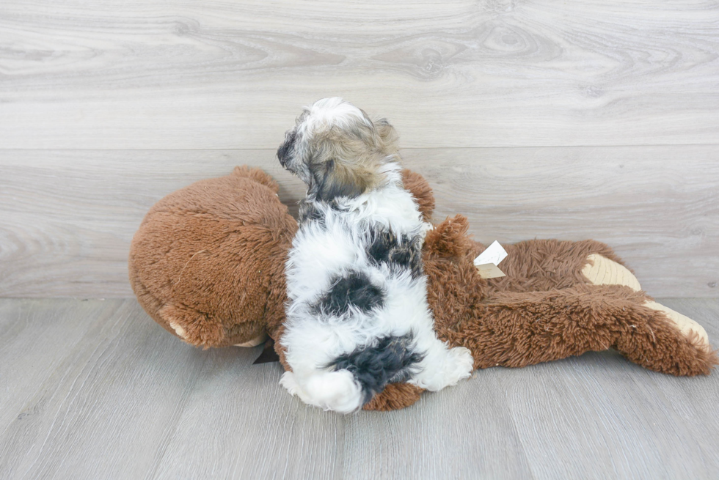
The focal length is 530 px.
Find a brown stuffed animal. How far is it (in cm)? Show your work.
Location: (473, 312)
Endpoints: (134, 246), (702, 330)
Span in the image = sqrt((702 - 134)**2 + (330 - 246)**2) = 574 px
Physical span ~ 54.3 cm
Distance from the camera = focal length * physical span / span in the image = 530 * 54.3 / 574 = 50.1 cm
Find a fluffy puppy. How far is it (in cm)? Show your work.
Location: (356, 267)
Endpoints: (334, 97), (372, 396)
Span in the image = sqrt((372 - 334)**2 + (396 - 97)**2) = 301 px
Physical span ~ 26.2 cm
Distance from the camera = focal length * physical span / span in the image = 530 * 26.2 / 301 = 46.1 cm
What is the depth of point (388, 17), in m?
0.55
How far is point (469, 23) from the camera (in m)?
0.55
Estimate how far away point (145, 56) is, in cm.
56.3
